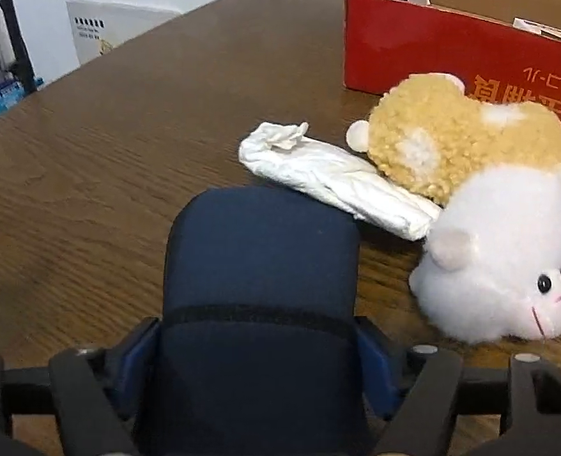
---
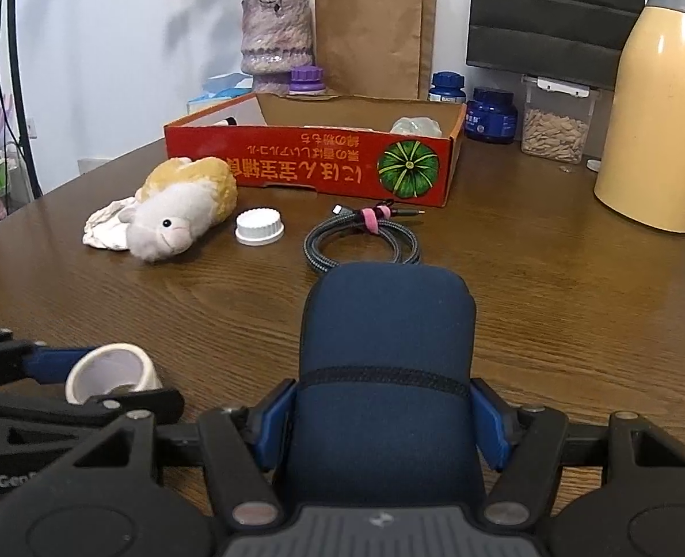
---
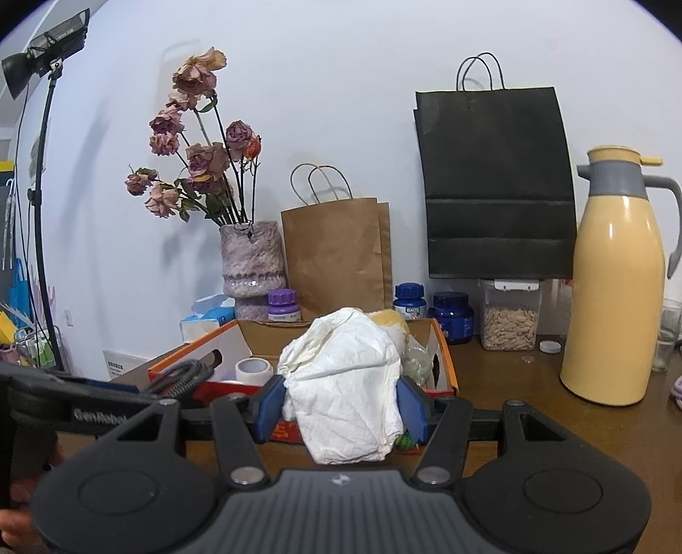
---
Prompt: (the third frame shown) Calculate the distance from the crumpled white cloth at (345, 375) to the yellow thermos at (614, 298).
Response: About 33.2 centimetres, straight-line.

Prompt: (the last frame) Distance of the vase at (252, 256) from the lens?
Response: Approximately 58.6 centimetres.

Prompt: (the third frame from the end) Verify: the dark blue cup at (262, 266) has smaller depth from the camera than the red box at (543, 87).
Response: Yes

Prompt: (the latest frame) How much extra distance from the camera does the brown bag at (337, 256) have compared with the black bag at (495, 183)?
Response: 14.6 centimetres more distance.

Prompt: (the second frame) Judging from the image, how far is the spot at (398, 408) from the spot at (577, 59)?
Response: Straight line: 58.2 centimetres.

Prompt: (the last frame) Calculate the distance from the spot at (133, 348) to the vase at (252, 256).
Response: It's about 75.2 centimetres.

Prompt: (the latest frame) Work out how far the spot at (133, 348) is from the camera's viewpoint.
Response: The spot at (133, 348) sits about 97.5 centimetres away.

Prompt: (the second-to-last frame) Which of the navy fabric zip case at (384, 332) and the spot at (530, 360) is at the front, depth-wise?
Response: The navy fabric zip case at (384, 332) is closer to the camera.

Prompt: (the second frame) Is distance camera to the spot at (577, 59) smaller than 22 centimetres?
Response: No

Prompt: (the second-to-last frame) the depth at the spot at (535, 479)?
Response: The camera is 6.2 centimetres from the spot at (535, 479).

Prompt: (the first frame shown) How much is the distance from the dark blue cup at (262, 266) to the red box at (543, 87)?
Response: Estimated: 22.0 centimetres.

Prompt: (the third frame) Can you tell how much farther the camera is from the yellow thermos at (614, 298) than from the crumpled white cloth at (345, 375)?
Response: I'd say 12.5 centimetres.

